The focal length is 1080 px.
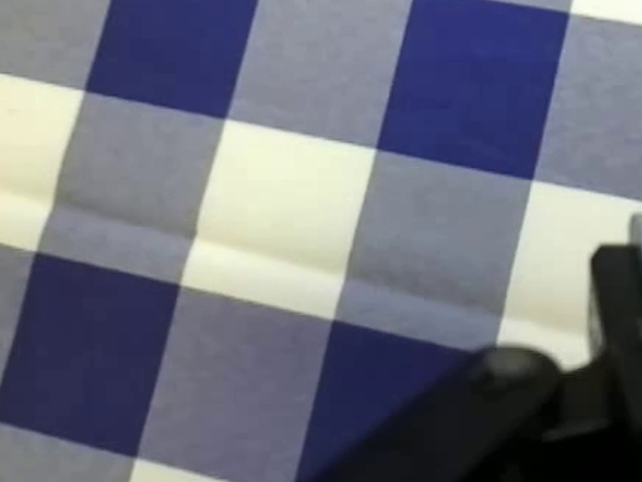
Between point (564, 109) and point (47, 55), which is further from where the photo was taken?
point (47, 55)

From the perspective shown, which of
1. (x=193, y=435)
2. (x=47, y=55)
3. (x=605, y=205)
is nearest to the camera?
(x=605, y=205)

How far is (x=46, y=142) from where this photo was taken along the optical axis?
30.6 cm

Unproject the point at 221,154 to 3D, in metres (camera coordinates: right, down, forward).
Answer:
(-0.025, -0.023, 0.290)

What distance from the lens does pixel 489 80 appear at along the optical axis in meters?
0.268

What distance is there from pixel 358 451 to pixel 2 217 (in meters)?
0.220

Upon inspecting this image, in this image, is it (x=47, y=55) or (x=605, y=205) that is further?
(x=47, y=55)

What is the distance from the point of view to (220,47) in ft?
0.963

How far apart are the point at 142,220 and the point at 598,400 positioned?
19.2 cm

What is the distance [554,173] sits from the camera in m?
0.260

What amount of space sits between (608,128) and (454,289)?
55 millimetres

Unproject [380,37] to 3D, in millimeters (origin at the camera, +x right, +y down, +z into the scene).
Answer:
(15, -53, 279)

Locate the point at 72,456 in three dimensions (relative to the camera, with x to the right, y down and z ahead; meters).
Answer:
(-0.060, 0.053, 0.293)

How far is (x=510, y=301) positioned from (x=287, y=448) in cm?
6.5

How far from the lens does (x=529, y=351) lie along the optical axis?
0.119 m

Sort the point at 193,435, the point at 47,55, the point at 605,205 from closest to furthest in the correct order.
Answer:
the point at 605,205 < the point at 193,435 < the point at 47,55

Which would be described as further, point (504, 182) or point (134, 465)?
point (134, 465)

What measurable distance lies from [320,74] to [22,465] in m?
0.124

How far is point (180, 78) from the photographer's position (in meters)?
0.296

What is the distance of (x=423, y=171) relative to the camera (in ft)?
0.890

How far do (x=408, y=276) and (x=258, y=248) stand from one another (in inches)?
1.58

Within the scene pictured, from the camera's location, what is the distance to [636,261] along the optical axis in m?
0.152

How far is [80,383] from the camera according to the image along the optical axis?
0.966 ft
